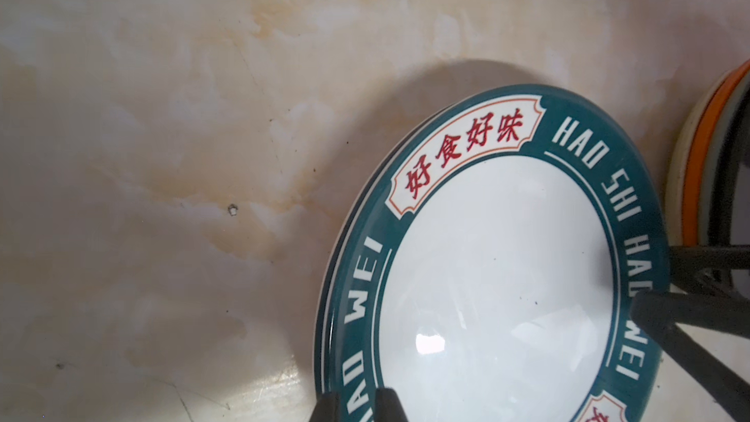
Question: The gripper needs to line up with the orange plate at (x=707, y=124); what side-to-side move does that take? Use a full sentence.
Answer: The lateral move that lines the hand up with the orange plate at (x=707, y=124) is 19 cm to the right.

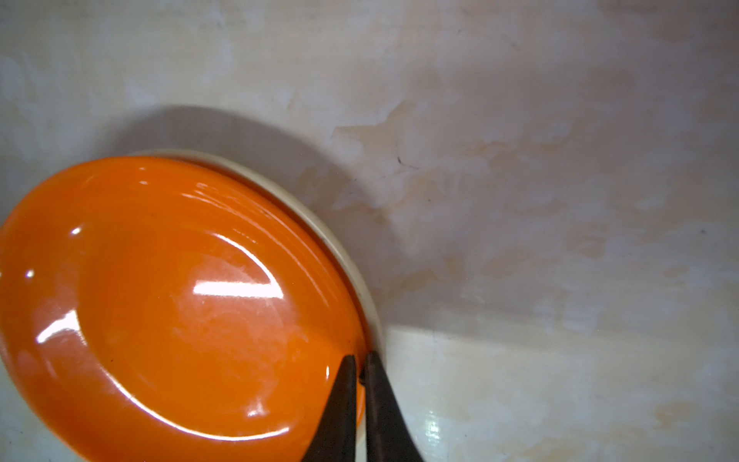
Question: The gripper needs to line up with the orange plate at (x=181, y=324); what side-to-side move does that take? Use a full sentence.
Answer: The lateral move that lines the hand up with the orange plate at (x=181, y=324) is 8 cm to the left.

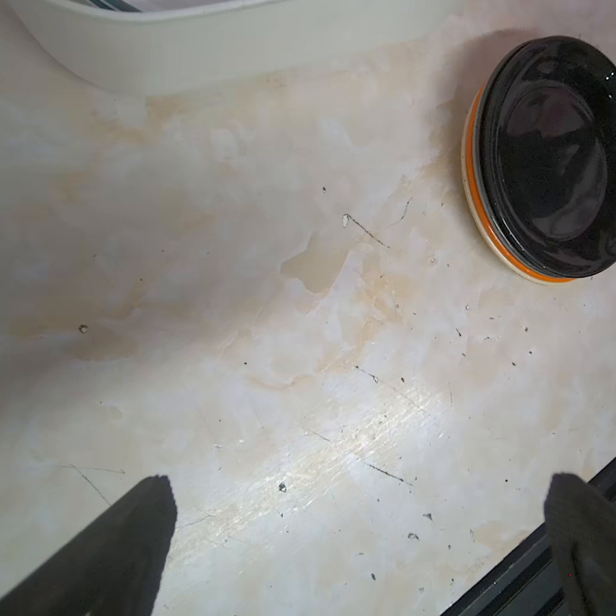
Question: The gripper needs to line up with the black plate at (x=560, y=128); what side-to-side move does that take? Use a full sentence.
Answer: The lateral move that lines the hand up with the black plate at (x=560, y=128) is 15 cm to the right.

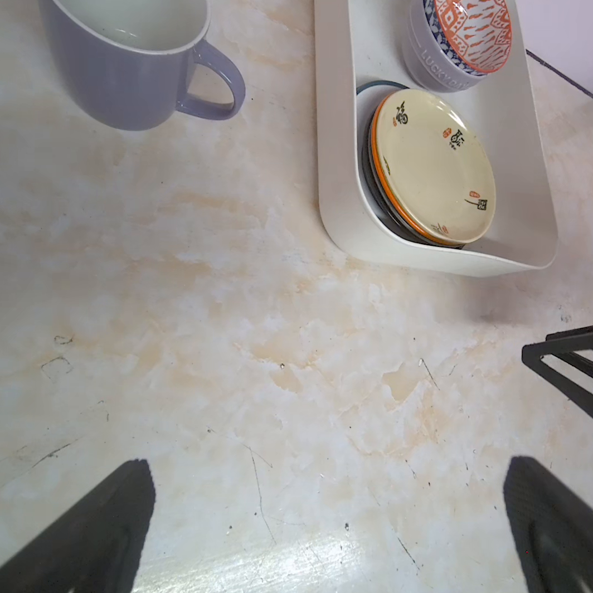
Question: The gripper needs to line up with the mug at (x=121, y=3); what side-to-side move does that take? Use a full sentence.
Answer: The lateral move that lines the hand up with the mug at (x=121, y=3) is 14 cm to the left.

